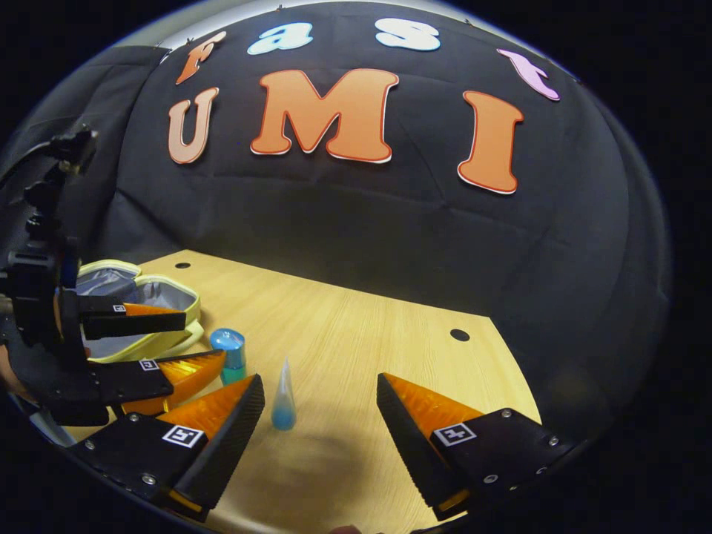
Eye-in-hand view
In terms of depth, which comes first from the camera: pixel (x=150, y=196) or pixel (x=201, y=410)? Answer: pixel (x=201, y=410)
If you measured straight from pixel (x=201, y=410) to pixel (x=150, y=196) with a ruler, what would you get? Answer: 38.1 in
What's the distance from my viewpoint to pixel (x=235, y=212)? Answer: 23.9 in
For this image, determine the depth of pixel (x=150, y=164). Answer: 22.1 in
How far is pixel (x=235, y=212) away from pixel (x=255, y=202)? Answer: 3.2 in
